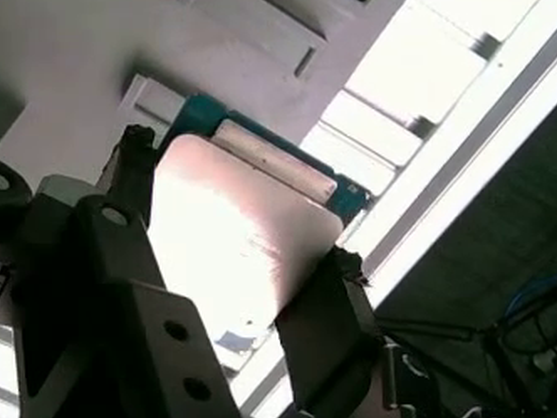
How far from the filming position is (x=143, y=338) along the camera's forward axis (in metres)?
0.08

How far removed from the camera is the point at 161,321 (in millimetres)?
84

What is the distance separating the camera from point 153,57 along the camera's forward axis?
26.9 centimetres

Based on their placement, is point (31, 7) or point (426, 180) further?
point (426, 180)

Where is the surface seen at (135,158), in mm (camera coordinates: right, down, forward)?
(-29, -10, 131)

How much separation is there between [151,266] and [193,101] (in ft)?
0.15

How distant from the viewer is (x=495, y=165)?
310 millimetres

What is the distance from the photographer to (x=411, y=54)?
0.29 m

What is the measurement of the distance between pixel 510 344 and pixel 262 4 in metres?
1.20

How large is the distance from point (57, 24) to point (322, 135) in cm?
12.0

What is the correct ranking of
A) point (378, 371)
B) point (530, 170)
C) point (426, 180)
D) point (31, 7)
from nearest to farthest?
point (378, 371), point (31, 7), point (426, 180), point (530, 170)

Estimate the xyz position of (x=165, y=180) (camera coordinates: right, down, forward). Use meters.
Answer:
(-0.023, -0.006, 0.136)

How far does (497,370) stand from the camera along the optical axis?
4.082 feet

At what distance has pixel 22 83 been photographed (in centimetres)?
26.8

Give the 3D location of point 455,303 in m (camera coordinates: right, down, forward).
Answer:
(0.350, 0.190, 1.381)

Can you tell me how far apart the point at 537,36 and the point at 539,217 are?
1.09 meters

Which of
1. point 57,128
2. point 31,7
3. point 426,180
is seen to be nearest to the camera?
point 31,7

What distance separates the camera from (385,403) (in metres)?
0.11

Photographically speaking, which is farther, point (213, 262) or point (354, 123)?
point (354, 123)

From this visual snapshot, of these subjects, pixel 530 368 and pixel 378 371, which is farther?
pixel 530 368

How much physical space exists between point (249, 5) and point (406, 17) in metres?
0.07

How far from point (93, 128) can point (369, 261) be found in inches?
5.68

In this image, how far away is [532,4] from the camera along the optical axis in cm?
28.1
